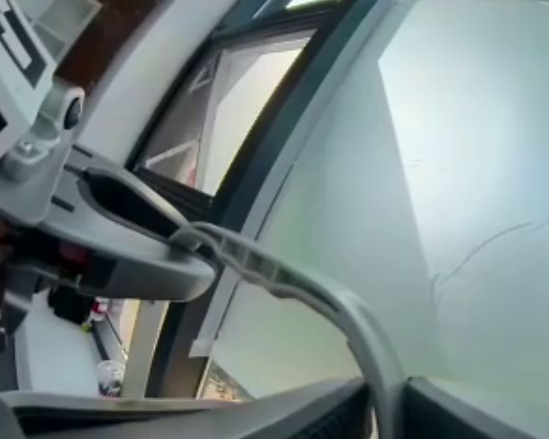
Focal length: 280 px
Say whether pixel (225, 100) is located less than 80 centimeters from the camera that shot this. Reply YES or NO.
NO
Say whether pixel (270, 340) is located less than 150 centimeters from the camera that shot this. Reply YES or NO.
YES
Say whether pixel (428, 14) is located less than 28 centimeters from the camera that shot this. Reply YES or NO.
NO
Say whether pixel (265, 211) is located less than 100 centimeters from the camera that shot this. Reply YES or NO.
YES
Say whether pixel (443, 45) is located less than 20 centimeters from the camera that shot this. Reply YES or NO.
NO
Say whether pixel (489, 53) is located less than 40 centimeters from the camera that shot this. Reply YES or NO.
NO
